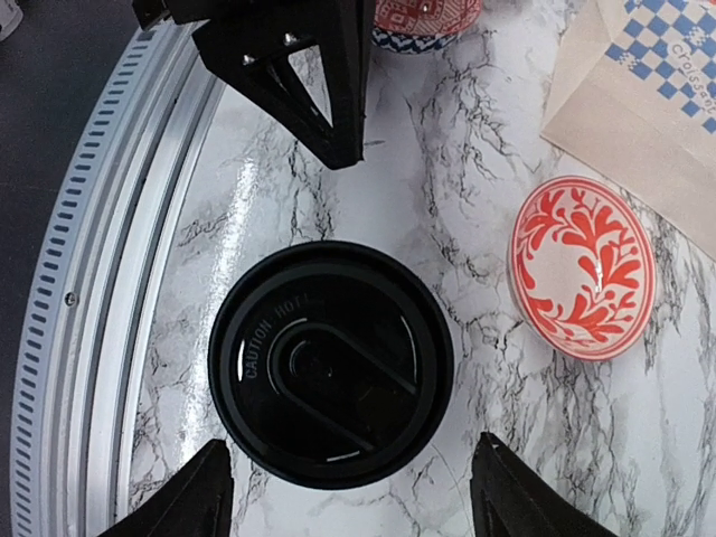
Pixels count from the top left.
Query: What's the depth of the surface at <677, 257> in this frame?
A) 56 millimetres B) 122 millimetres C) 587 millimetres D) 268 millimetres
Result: D
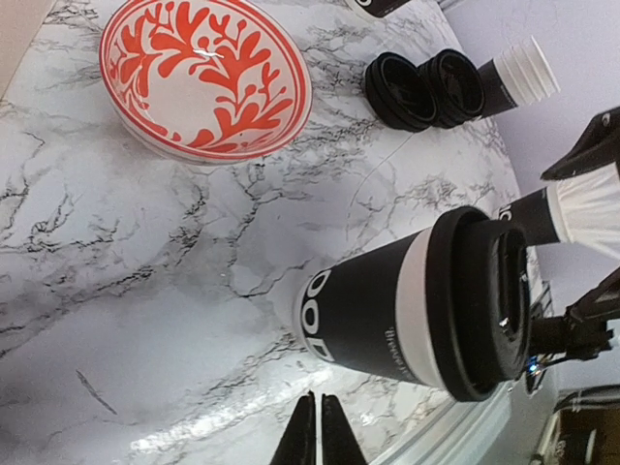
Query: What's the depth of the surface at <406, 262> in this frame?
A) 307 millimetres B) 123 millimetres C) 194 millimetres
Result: B
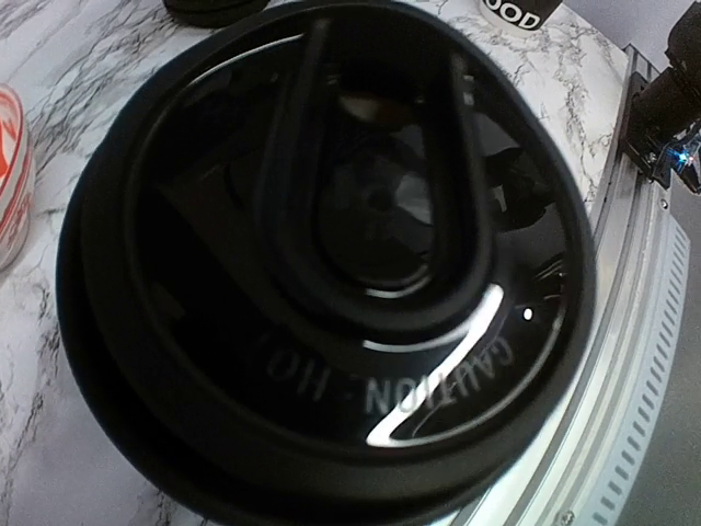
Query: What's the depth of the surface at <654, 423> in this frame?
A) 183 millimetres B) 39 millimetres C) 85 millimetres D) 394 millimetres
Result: A
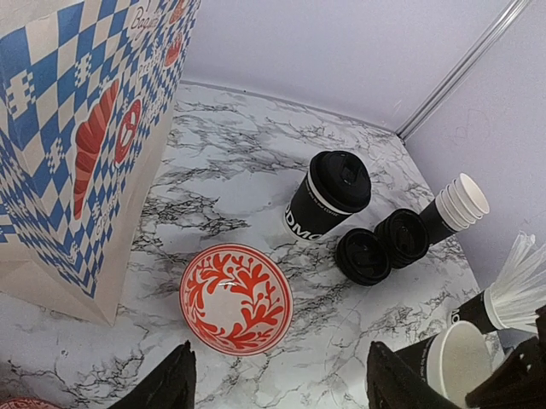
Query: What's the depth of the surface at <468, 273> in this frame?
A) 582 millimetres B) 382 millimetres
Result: A
